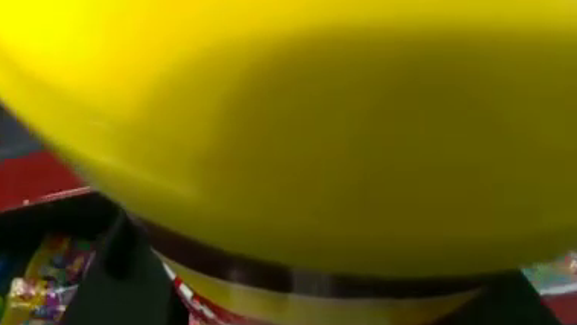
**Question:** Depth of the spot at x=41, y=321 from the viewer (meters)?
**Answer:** approx. 0.737 metres

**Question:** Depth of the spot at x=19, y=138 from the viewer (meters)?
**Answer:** approx. 0.382 metres

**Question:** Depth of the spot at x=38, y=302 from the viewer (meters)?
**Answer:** approx. 0.756 metres

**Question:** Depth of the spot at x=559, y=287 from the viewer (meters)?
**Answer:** approx. 0.645 metres

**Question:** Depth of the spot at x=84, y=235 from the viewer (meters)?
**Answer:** approx. 0.849 metres

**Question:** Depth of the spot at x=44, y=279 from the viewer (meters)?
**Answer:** approx. 0.786 metres

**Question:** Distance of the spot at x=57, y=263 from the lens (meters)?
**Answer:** approx. 0.806 metres

